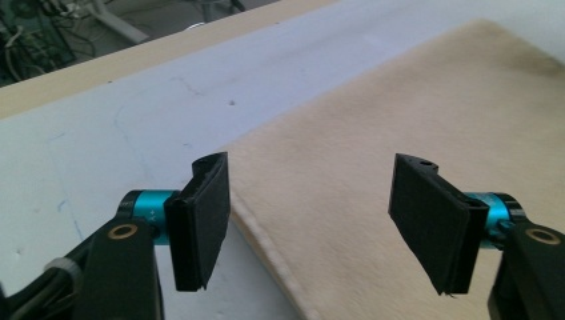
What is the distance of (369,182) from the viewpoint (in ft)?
0.69

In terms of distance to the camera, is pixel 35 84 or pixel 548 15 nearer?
pixel 35 84

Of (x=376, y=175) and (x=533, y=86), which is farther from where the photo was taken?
(x=533, y=86)

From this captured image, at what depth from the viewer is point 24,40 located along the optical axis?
3.851ft

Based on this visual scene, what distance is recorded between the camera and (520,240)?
0.06 meters

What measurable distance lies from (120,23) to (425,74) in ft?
5.32

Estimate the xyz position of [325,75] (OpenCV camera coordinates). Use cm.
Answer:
(4.3, -8.5, 29.1)

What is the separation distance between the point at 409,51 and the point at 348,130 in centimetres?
12.0

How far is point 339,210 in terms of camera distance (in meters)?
0.20

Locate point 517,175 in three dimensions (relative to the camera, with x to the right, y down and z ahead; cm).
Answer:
(17.6, 1.1, 21.5)

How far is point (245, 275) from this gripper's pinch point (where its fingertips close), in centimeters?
9.1

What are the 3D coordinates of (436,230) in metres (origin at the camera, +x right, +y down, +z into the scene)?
(0.042, 0.019, 0.078)

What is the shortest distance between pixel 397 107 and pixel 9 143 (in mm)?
316

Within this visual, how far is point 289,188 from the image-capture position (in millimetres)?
196

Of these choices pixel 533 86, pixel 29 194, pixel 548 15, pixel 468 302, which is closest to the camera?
pixel 468 302

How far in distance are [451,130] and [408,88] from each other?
0.166 ft

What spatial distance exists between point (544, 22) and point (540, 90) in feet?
0.63

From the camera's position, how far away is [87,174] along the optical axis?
8.37 inches

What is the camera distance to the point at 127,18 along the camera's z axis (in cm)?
154.7

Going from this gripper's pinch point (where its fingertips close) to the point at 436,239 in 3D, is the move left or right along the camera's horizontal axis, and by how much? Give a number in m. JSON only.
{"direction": "right", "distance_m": 0.032}

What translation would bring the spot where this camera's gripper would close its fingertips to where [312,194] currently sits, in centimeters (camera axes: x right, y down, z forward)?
(1.1, 1.6, 8.5)

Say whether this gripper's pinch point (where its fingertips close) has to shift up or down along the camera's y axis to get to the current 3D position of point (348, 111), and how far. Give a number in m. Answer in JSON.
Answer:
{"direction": "up", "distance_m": 0.047}

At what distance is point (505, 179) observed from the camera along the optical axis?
213mm

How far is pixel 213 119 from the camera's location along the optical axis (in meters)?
0.25

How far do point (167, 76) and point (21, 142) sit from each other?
128 millimetres

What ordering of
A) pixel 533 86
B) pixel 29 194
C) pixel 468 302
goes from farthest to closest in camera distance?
pixel 533 86, pixel 29 194, pixel 468 302

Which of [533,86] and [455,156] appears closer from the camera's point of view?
[455,156]
